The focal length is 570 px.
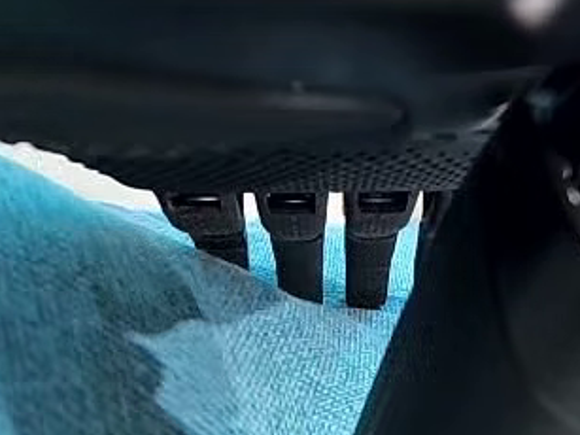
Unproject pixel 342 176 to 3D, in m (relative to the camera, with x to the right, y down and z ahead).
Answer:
(0.008, -0.006, 0.090)

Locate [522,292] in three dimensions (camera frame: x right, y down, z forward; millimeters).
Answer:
(22, 7, 52)

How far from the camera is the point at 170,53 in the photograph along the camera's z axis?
57 mm

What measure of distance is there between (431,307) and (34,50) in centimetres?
4.9

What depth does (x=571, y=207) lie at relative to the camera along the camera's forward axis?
0.163ft

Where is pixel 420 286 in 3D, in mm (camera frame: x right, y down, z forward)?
(16, 9, 70)

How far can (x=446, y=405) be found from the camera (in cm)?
5.9

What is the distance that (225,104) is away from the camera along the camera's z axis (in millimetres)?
64

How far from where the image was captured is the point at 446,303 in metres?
0.062

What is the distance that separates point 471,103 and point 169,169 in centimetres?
5.0

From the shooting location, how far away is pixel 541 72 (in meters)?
0.055

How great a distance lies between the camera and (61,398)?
9.7 cm

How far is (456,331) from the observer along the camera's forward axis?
5.9cm

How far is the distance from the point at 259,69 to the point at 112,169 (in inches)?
1.70

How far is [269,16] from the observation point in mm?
53

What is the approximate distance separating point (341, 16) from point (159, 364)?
72 mm

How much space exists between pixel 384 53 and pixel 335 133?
0.016 metres
